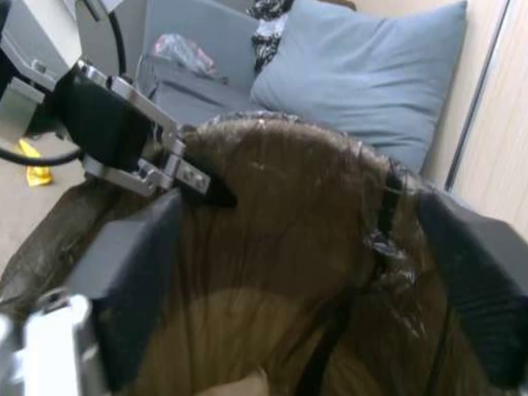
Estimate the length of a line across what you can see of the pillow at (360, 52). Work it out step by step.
Real span ~ 60.1 cm
Edge pixels: (287, 21), (448, 89)
Span in pixels = sqrt((448 - 287)**2 + (89 - 21)**2) = 175 px
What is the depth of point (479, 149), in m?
0.93
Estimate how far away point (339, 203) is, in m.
0.23
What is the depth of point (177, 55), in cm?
143.7
